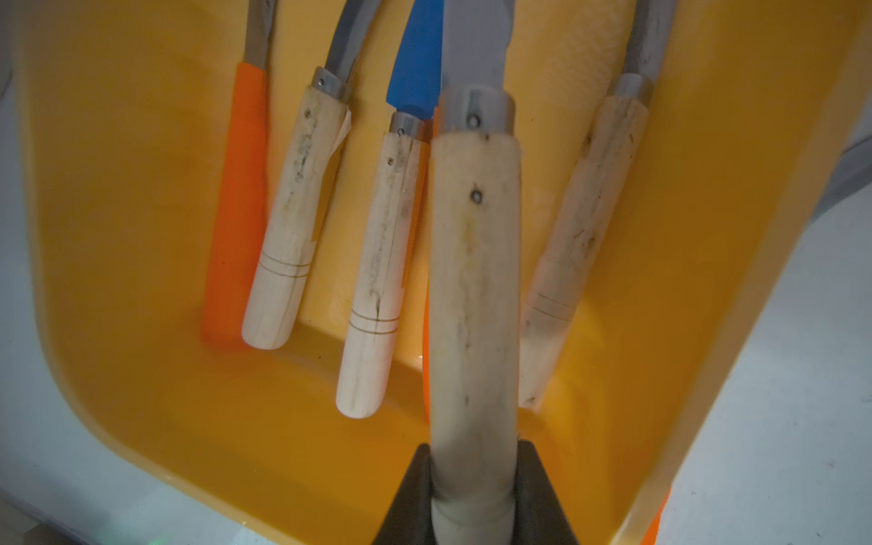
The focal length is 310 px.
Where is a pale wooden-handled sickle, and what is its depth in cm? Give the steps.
Position in the image: (613, 139)
Endpoints: (565, 191), (613, 209)
Size in pixels = sqrt((613 - 565)^2 + (209 - 191)^2) = 51 px
Physical size: about 2.0 cm
Depth = focal length * physical size / size in pixels = 310 * 2.0 / 51 = 12.2 cm
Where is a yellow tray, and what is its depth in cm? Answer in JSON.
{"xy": [231, 424], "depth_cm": 15.5}
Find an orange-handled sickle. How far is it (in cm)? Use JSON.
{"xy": [240, 218], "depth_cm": 16.6}
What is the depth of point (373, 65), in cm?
14.5
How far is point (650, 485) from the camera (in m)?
0.088
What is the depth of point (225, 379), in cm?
17.0
